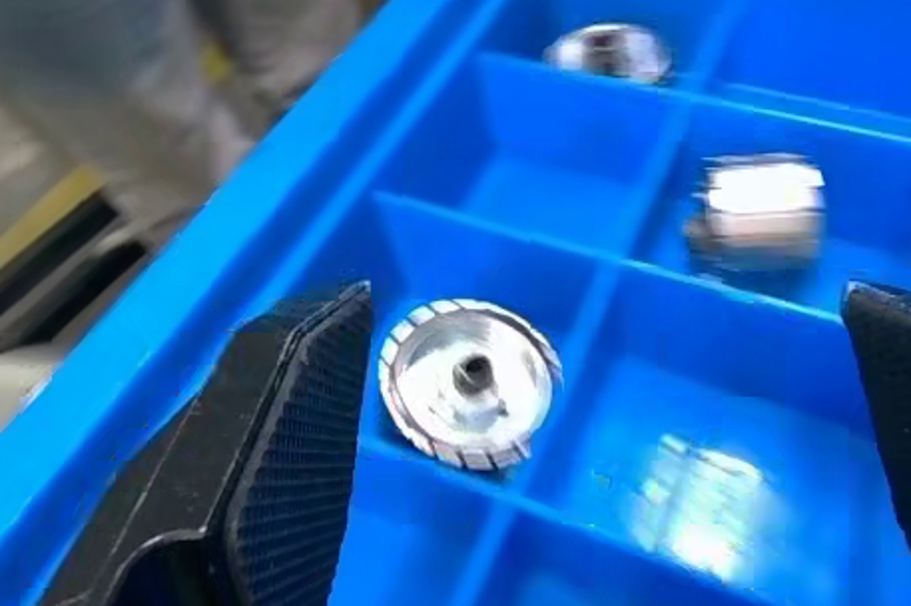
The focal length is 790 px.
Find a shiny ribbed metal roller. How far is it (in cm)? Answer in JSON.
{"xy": [471, 375], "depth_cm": 14.9}
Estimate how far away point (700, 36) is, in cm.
20.2
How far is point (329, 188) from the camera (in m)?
0.154
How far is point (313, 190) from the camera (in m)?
0.150
